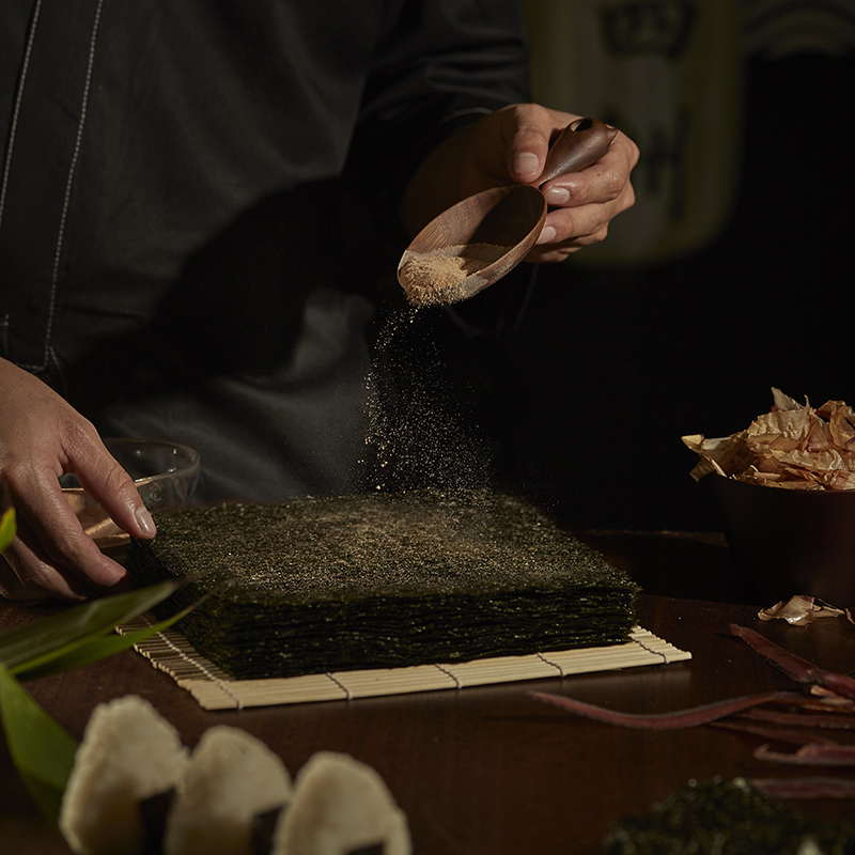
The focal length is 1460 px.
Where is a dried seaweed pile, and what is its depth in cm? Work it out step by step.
Position in the image: (385, 580)
Edge pixels: (133, 572), (633, 589)
Span in the image = √((633 − 133)² + (589 − 572)²) = 500 px
Real span ≈ 22.5 cm
Depth = focal length × real span ÷ span in the image = 1460 × 22.5 ÷ 500 = 65.7 cm
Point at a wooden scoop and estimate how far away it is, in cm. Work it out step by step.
Position in the image: (492, 226)
Edge pixels: (408, 298), (611, 127)
Span in the image = √((611 − 408)² + (298 − 127)²) = 265 px
Real span ≈ 15.1 cm
Depth = focal length × real span ÷ span in the image = 1460 × 15.1 ÷ 265 = 83.2 cm
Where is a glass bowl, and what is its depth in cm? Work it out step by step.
Position in the image: (150, 478)
Edge pixels: (77, 515), (197, 452)
Span in the image = √((197 − 77)² + (515 − 452)²) = 136 px
Real span ≈ 7.1 cm
Depth = focal length × real span ÷ span in the image = 1460 × 7.1 ÷ 136 = 76.2 cm
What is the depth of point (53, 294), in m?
0.928
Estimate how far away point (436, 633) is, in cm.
63.8
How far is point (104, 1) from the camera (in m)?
0.906
